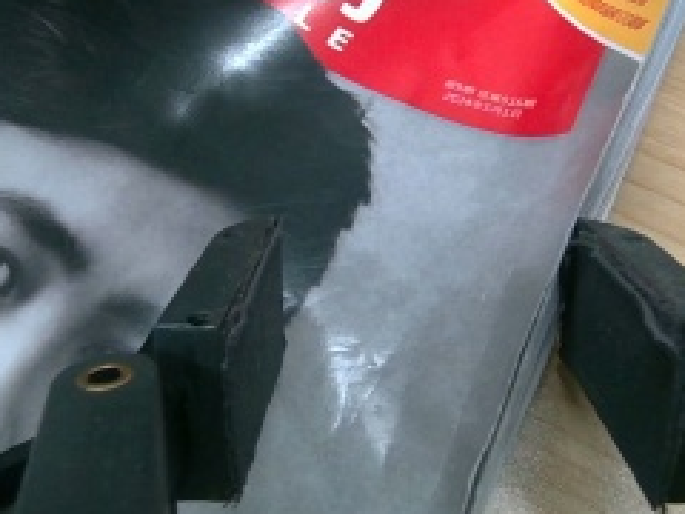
Measured from the camera, the closer of the spot at pixel x=135, y=298 and the spot at pixel x=138, y=112 is the spot at pixel x=135, y=298.
The image puts the spot at pixel x=492, y=326 at a depth of 9.3 cm.
The spot at pixel x=429, y=249 sits 10.1 cm from the camera.
